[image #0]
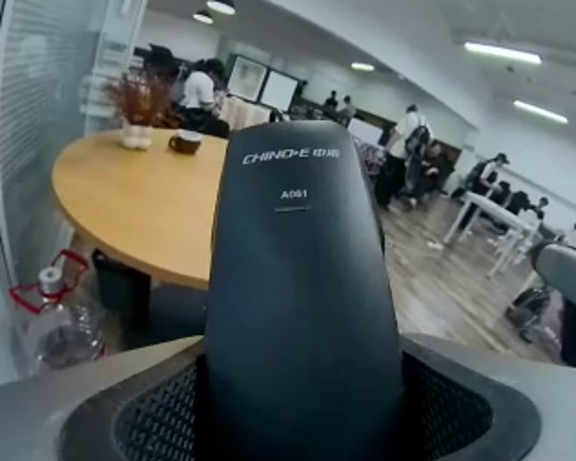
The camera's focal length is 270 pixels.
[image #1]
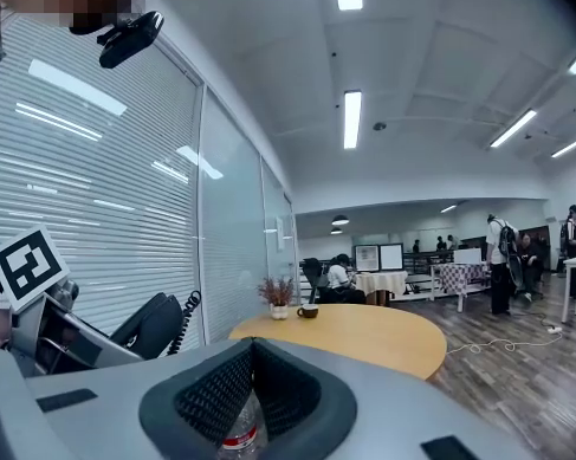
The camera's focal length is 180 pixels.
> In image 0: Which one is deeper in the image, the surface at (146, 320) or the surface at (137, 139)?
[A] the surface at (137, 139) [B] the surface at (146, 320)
[B] the surface at (146, 320)
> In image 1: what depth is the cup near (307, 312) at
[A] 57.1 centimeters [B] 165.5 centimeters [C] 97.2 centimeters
[C] 97.2 centimeters
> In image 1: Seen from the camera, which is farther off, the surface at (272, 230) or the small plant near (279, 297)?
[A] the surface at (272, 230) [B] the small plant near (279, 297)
[A] the surface at (272, 230)
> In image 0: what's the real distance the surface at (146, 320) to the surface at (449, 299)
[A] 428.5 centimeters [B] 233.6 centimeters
[B] 233.6 centimeters
